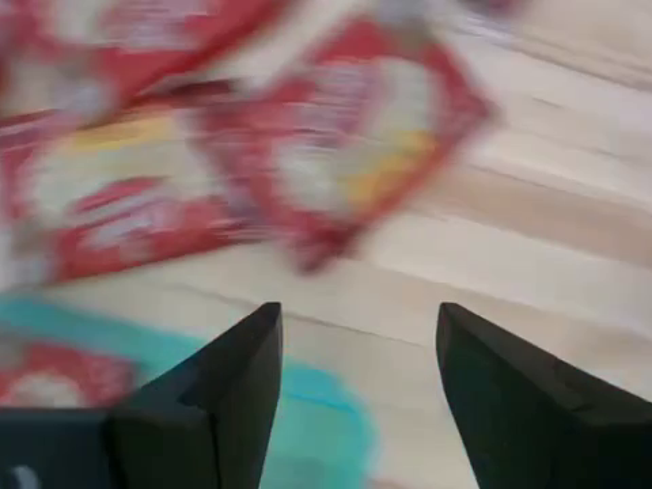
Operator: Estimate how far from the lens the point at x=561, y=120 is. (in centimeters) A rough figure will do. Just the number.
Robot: 24
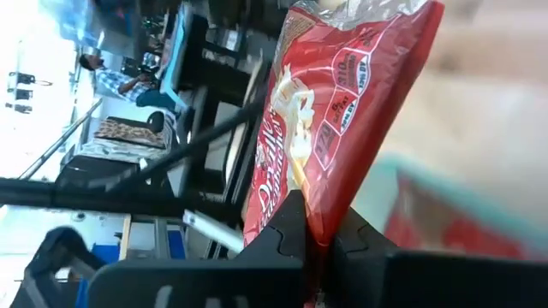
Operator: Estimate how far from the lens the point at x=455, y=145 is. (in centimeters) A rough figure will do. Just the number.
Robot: 19
